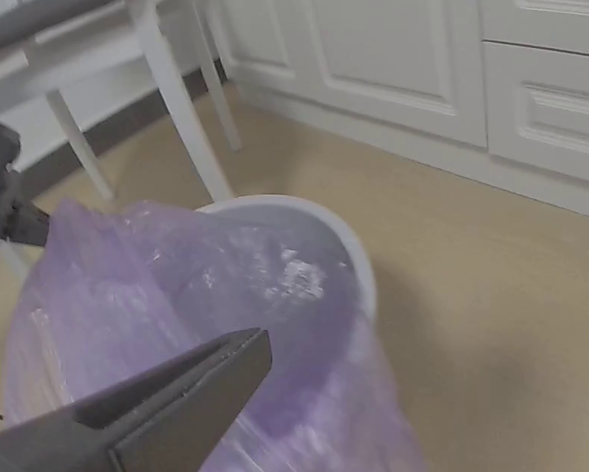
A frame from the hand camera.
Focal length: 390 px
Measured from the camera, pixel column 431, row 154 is 0.637 m away.
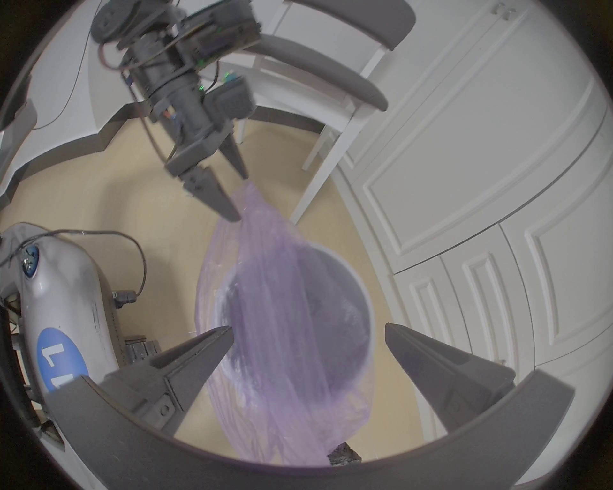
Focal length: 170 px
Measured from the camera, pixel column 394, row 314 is 0.543 m away.
